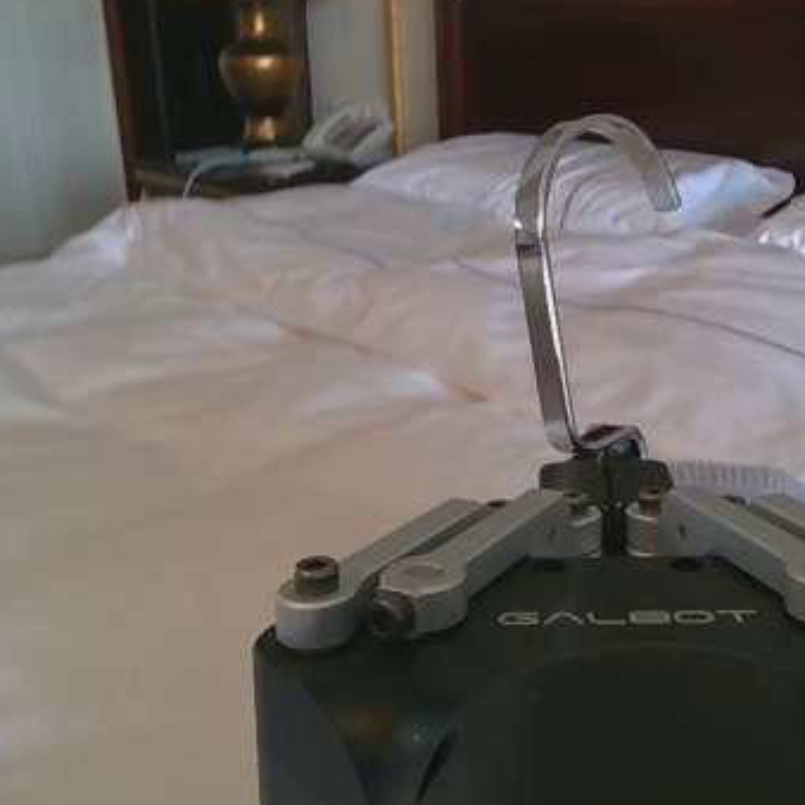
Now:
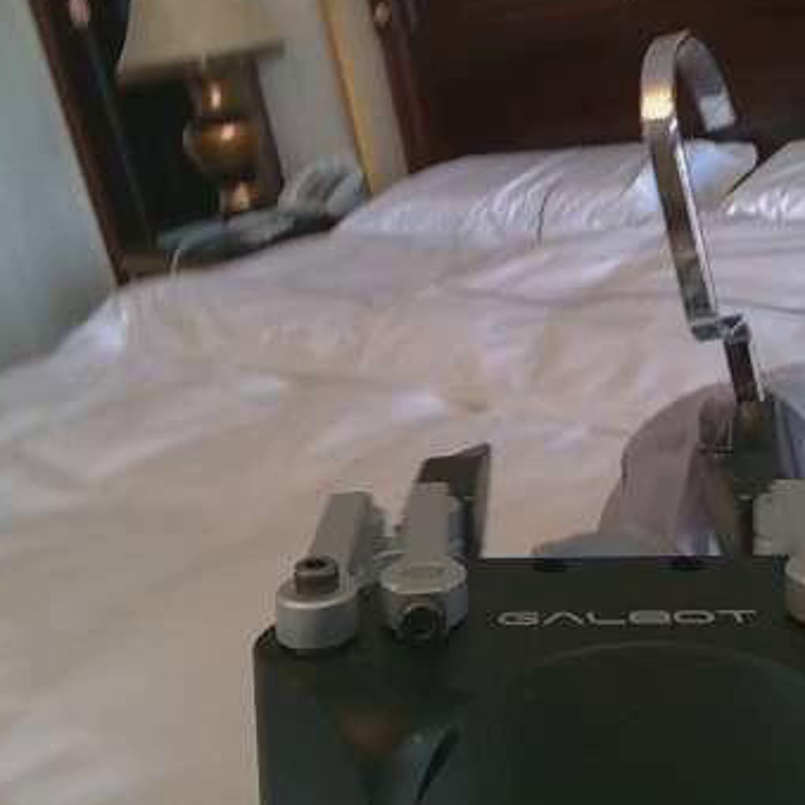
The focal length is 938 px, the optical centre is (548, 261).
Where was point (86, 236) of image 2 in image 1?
[105, 141]
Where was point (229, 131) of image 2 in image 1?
[266, 61]
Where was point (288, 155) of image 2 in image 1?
[321, 96]
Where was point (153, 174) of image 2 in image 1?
[181, 90]
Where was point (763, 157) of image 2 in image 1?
[801, 189]
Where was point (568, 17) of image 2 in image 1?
[629, 11]
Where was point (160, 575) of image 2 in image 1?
[124, 515]
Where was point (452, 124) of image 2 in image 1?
[493, 96]
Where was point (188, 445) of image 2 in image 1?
[174, 380]
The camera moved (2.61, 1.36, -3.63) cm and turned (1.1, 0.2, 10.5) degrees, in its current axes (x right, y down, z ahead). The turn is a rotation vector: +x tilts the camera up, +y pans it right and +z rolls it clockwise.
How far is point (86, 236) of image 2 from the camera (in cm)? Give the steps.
Match in image 1: (105, 141)
Lens distortion: small
With the camera's turn undone = (105, 141) rotated by (-1.1, -0.2, -10.5) degrees = (89, 242)
Shift in y = 242 - 236 = 6 px, too small to triangulate
Depth: about 361.0 cm
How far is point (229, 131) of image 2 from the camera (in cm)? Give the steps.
Match in image 1: (266, 61)
Lens distortion: small
With the camera's turn undone = (266, 61) rotated by (-1.1, -0.2, -10.5) degrees = (233, 134)
Shift in x = 233 - 229 = 4 px, too small to triangulate
Depth: about 252.5 cm
